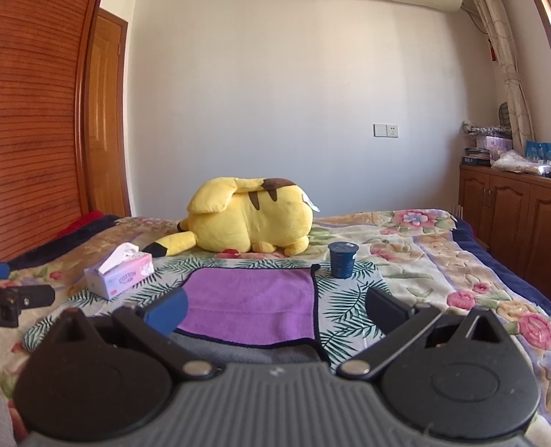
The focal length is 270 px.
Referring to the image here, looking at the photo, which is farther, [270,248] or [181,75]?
[181,75]

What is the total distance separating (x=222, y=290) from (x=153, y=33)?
2.100 m

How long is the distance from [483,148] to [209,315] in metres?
1.758

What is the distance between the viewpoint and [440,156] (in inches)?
60.45

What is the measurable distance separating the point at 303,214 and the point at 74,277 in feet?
2.183

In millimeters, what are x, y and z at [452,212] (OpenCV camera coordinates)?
(1252, -80, 1609)

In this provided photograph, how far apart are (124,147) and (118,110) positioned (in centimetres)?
30.1

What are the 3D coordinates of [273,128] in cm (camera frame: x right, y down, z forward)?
(-1.2, -61.1, 165.1)

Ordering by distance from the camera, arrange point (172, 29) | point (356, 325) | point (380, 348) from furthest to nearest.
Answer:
1. point (172, 29)
2. point (356, 325)
3. point (380, 348)

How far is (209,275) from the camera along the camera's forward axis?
577mm

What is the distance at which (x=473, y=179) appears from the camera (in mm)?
1364

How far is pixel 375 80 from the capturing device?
1479mm

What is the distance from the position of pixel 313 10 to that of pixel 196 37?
842mm

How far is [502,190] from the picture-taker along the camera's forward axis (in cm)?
105.5

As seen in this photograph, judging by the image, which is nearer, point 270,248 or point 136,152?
point 270,248

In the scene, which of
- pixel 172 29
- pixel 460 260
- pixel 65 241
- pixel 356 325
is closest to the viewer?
pixel 356 325

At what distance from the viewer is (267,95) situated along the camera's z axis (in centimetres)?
159.8

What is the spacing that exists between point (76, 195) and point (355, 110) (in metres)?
1.597

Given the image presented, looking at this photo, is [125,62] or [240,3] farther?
[125,62]

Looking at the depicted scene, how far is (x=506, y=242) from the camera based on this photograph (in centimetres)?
103.4

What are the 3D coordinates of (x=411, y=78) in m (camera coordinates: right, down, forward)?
(0.901, -0.966, 1.433)

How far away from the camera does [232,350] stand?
0.329 metres

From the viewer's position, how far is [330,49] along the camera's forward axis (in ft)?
4.798
